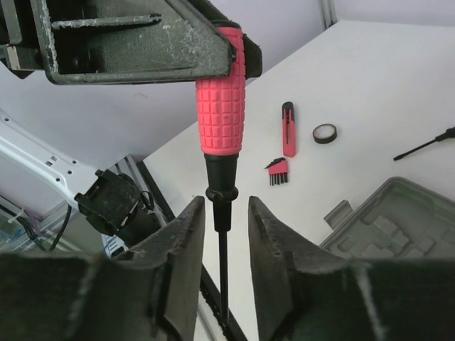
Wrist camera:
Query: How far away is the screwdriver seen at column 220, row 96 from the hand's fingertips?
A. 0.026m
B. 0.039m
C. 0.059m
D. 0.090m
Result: C
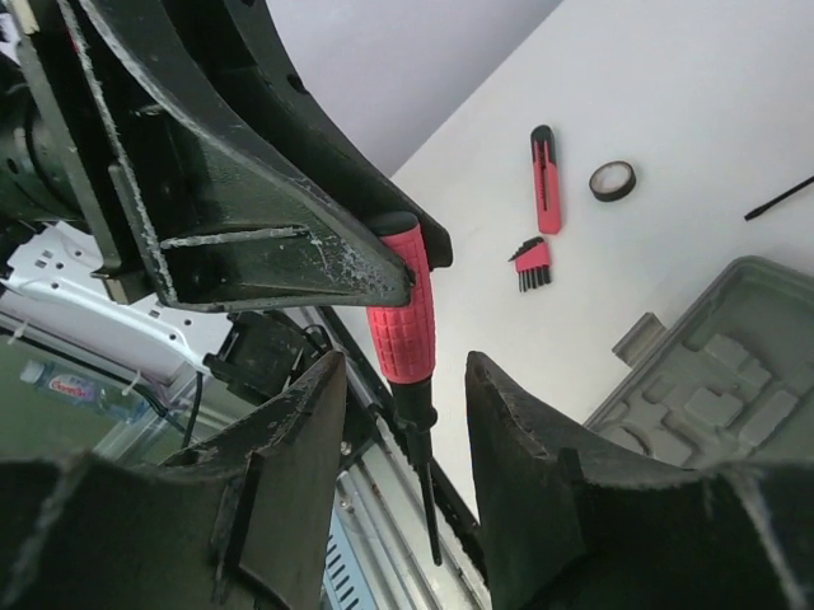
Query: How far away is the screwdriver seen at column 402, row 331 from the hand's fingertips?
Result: 0.010m
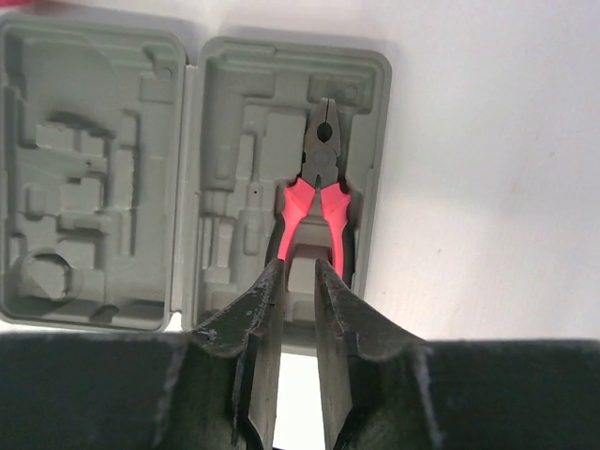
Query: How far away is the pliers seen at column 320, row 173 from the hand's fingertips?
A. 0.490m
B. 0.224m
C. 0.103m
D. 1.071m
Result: C
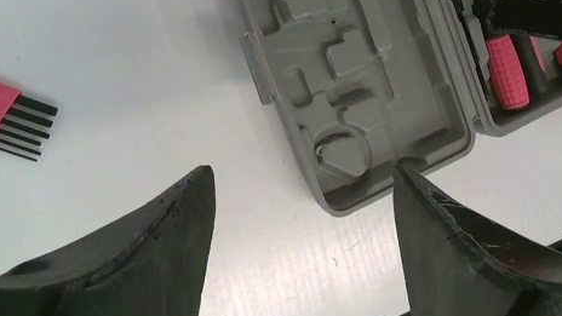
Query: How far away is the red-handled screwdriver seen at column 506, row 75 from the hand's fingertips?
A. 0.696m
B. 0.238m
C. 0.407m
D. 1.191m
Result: B
